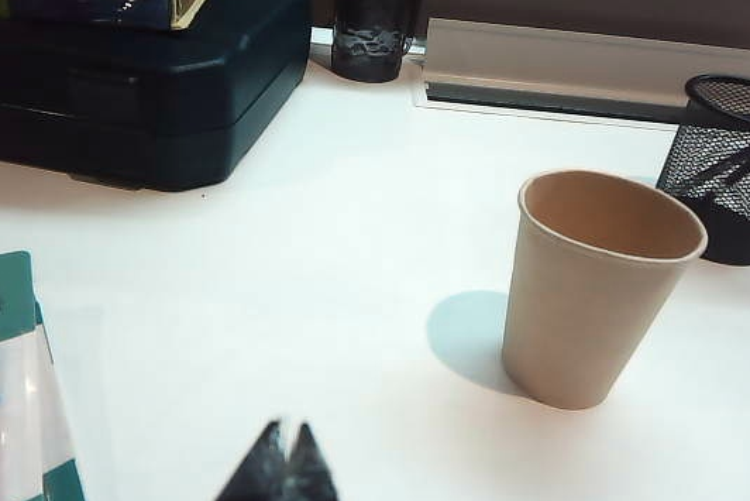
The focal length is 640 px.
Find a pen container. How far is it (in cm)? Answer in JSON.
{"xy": [739, 170], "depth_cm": 39.1}
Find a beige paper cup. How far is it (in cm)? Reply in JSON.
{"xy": [598, 282], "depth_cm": 25.3}
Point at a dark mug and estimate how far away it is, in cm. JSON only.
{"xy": [375, 21], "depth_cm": 61.9}
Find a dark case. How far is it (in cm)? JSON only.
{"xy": [99, 85], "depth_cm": 39.2}
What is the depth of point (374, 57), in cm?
63.5
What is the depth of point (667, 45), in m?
0.67
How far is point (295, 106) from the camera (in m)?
0.57
